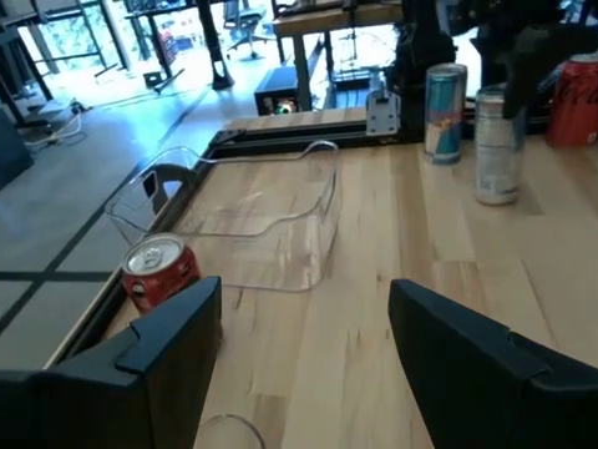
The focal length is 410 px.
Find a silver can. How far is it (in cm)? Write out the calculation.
Pixel: (500, 135)
Edge pixels: (500, 85), (500, 203)
Apparent size = 203 - 85 = 118 px
Real size ≈ 14.1 cm
Distance from the camera = focal length · real size / apparent size = 410 · 14.1 / 118 = 49.0 cm
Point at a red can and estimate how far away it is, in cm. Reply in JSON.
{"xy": [588, 74], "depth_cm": 51.3}
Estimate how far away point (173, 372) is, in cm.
6.9
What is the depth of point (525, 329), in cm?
35.9
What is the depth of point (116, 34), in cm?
453.2
